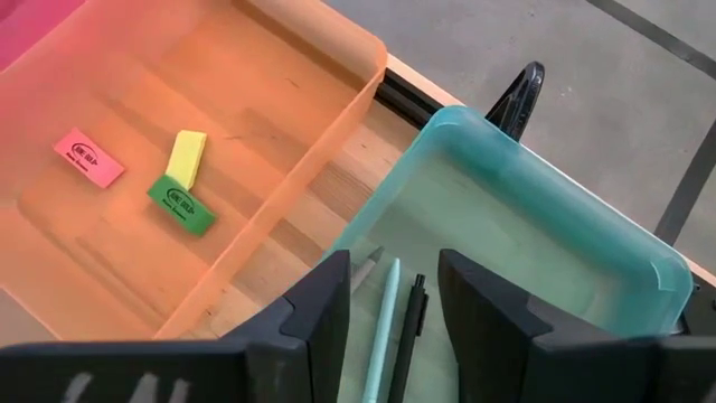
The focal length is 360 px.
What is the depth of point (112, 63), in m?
0.28
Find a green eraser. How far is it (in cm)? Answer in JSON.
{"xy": [168, 194], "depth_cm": 26.2}
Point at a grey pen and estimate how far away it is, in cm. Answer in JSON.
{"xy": [361, 272], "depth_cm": 26.8}
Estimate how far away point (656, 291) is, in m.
0.23
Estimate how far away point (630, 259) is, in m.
0.25
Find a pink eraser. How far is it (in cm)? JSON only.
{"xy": [75, 147], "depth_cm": 27.2}
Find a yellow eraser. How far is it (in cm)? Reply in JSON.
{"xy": [187, 150], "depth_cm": 27.8}
